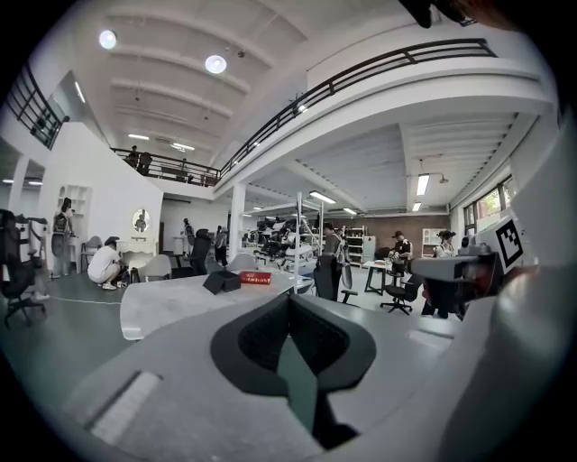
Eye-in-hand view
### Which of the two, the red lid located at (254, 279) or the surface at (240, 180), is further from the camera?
the surface at (240, 180)

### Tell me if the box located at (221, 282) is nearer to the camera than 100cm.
yes

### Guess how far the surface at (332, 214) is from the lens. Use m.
5.718m

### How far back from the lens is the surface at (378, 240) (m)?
5.328m

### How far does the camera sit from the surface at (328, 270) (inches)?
75.2in

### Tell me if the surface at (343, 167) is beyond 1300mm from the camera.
yes

